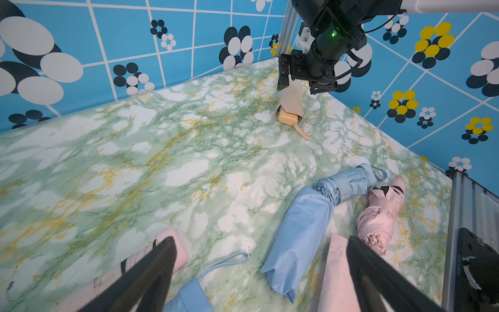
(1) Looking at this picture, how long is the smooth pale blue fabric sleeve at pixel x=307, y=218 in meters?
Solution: 0.167 m
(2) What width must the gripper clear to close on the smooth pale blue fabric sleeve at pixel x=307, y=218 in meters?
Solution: 0.062 m
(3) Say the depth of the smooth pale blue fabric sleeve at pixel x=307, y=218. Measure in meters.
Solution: 0.296 m
